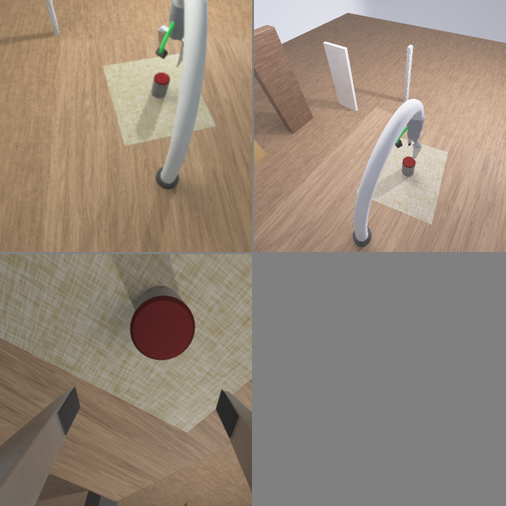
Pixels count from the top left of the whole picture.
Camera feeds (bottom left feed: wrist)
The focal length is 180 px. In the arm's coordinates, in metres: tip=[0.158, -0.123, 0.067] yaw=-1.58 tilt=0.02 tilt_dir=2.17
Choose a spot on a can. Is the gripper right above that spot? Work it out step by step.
Can: at (161, 324)
Going straight down, the gripper lands at: (150, 333)
Error right in the image ≈ 0.012 m
Error up in the image ≈ 0.011 m
Image right, in the arm's axes = (cos(yaw), sin(yaw)) = (cos(-1.58), sin(-1.58)) = (-0.009, -1.000)
Image up, in the arm's axes = (-sin(yaw), cos(yaw)) = (1.000, -0.009)
Move = error right · image right + error up · image up = 0.012 · (-0.009, -1.000) + 0.011 · (1.000, -0.009) = (0.011, -0.012) m
Target = tip + move = (0.158, -0.123) + (0.011, -0.012) = (0.169, -0.135) m
Distance to move = √(0.011² + (-0.012)²) = 0.016 m
Lined up (within 0.02 m)? 0.016 < 0.02, so yes
